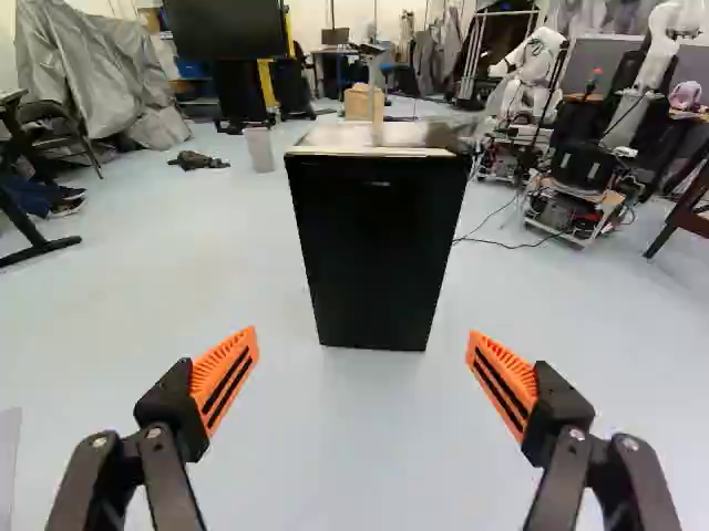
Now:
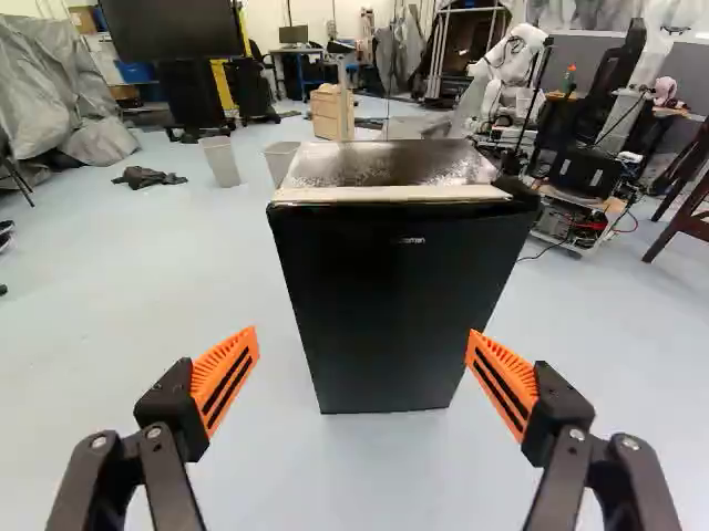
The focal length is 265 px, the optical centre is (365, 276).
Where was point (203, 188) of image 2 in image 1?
[242, 172]
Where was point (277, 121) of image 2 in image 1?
[313, 117]
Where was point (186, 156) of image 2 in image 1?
[231, 145]
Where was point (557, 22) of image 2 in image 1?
[586, 26]
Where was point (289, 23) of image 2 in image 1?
[332, 26]
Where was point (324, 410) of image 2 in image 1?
[323, 342]
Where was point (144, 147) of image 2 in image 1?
[195, 136]
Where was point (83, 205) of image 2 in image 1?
[143, 180]
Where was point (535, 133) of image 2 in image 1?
[551, 131]
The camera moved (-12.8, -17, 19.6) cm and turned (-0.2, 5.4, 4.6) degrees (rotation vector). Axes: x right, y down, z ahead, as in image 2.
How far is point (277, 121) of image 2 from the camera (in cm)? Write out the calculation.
Same point in image 1: (313, 117)
Lens distortion: small
Without the rotation = (313, 117) rotated by (0.2, -5.4, -4.6) degrees = (273, 117)
Parallax in x = 273 - 277 = -4 px, too small to triangulate
Estimated depth ≈ 456.0 cm
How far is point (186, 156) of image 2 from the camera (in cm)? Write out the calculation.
Same point in image 1: (231, 145)
Lens distortion: small
Without the rotation = (231, 145) rotated by (0.2, -5.4, -4.6) degrees = (187, 149)
Parallax in y = 149 - 156 = -7 px, too small to triangulate
Estimated depth ≈ 322.8 cm
